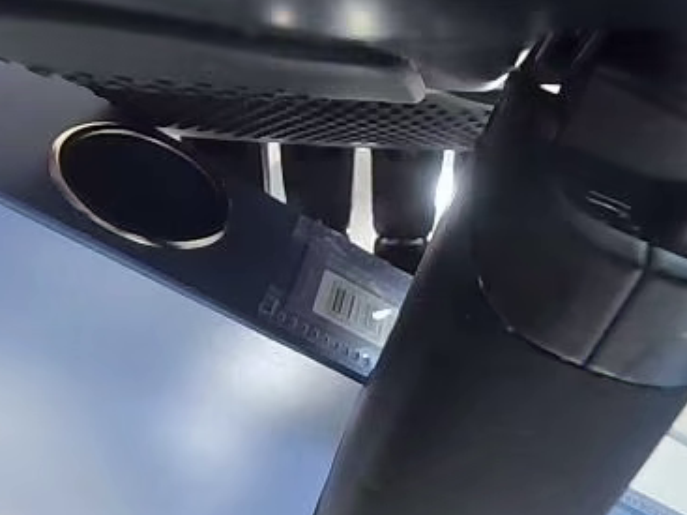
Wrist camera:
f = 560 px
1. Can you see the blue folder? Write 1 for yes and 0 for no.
1
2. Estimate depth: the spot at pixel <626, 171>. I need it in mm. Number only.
50
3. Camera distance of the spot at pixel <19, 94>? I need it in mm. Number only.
102
